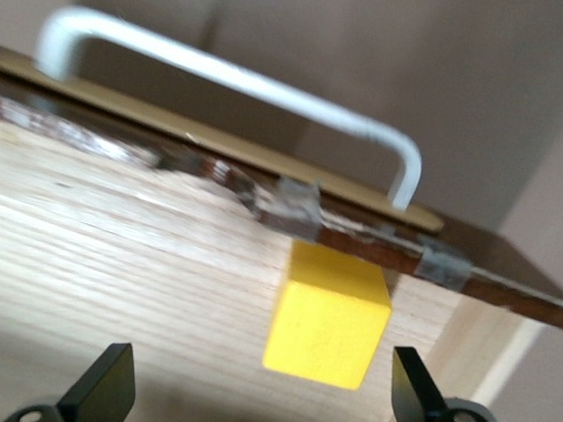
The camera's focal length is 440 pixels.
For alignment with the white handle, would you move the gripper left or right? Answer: left
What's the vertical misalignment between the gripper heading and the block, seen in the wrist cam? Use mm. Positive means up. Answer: +5
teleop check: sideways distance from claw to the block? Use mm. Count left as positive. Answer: -29
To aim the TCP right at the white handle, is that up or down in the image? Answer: up
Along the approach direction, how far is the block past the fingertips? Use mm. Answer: 37
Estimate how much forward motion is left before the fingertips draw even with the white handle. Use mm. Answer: 25
